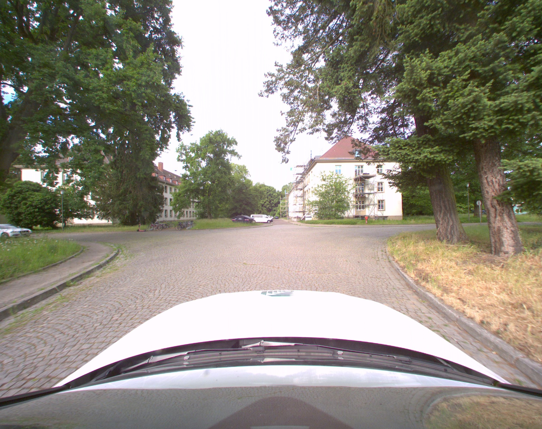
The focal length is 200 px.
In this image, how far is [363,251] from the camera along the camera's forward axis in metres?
8.61

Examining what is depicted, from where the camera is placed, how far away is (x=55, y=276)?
18.2ft

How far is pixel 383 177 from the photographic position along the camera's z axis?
954cm

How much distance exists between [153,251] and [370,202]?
128 feet

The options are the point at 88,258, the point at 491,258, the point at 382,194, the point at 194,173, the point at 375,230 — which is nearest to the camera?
the point at 491,258

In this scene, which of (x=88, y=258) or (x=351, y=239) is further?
(x=351, y=239)

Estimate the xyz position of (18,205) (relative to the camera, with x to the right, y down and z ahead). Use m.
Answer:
(-32.41, -0.98, 25.68)

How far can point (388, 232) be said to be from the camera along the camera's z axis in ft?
55.8

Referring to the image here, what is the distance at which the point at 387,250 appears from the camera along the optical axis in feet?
24.0

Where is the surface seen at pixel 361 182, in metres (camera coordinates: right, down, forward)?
(17.11, -5.97, 39.84)

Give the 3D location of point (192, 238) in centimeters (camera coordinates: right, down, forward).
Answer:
(-604, 184, 1487)

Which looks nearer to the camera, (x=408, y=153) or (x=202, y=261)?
(x=408, y=153)

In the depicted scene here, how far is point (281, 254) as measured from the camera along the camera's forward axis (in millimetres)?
7732

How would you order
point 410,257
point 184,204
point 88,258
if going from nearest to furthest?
point 410,257, point 88,258, point 184,204

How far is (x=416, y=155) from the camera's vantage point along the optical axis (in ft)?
18.5

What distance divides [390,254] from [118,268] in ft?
29.5

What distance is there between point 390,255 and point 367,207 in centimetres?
3585

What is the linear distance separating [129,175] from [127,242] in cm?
2188

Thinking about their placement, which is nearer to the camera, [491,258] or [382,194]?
[491,258]

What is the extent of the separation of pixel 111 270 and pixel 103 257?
2657 millimetres

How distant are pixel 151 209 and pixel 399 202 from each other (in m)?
44.5

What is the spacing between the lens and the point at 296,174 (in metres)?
54.8

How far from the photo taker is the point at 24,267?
229 inches
